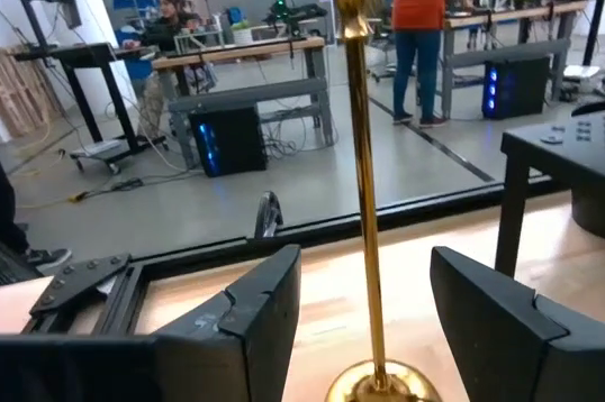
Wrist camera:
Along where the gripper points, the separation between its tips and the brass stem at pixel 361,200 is 4cm.
